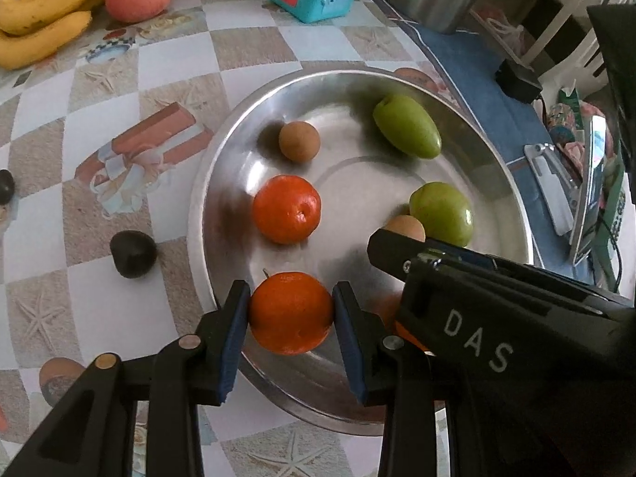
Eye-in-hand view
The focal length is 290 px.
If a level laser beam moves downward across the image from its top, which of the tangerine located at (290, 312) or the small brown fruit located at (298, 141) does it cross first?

The small brown fruit.

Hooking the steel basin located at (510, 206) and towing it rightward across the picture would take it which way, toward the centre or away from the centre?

Away from the centre.

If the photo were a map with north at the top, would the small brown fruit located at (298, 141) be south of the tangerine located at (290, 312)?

No.

